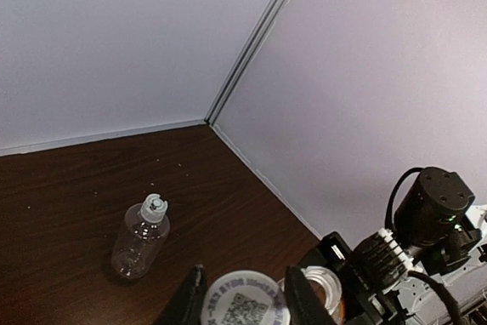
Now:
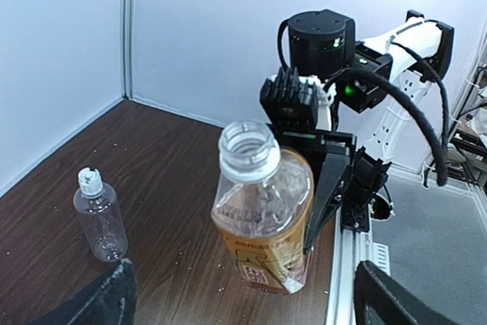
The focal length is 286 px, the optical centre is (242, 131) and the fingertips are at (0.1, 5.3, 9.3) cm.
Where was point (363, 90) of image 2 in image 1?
[445, 260]
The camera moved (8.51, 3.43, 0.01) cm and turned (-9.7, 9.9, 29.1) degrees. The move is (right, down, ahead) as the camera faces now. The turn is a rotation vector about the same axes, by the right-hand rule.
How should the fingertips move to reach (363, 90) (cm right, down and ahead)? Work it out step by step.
Same point in image 1: (445, 260)
Lens distortion: too large to triangulate
Depth ≈ 29.3 cm
Right of the camera ≈ 13.3 cm
Down from the camera ≈ -4.5 cm
Offset = (right, down, depth) - fingertips = (13.3, -4.5, 29.3) - (0.1, 5.3, 9.3) = (13.2, -9.8, 20.0) cm
Between the fingers? no
